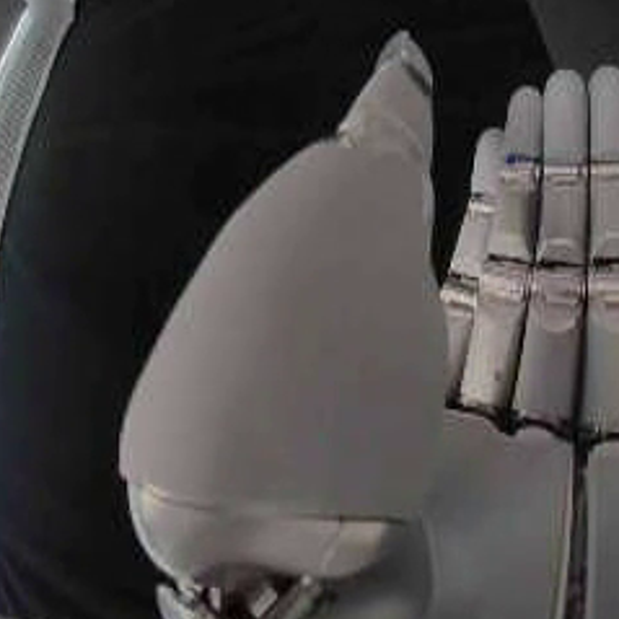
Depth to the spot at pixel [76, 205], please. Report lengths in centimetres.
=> The camera is 96.2 centimetres from the spot at pixel [76, 205].
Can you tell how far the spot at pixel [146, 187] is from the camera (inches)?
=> The camera is 34.7 inches from the spot at pixel [146, 187].
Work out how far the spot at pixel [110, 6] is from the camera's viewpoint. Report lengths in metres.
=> That's 1.206 metres.
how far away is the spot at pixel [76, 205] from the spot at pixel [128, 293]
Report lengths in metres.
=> ~0.364 metres
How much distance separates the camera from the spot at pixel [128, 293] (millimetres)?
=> The depth is 834 millimetres.
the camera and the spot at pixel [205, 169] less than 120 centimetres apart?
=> yes
